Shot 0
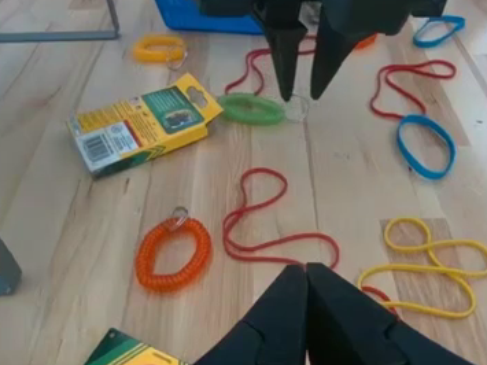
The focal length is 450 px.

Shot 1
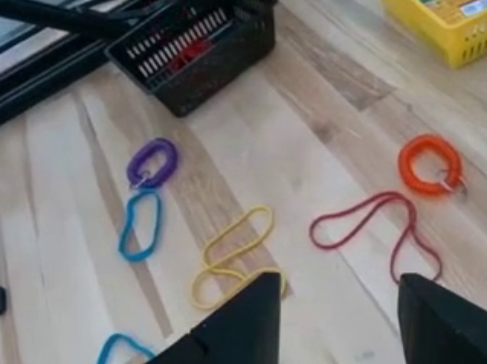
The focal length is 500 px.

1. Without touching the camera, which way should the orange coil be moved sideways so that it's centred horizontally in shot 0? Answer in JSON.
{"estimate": "right"}
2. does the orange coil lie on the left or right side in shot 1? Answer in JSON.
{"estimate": "right"}
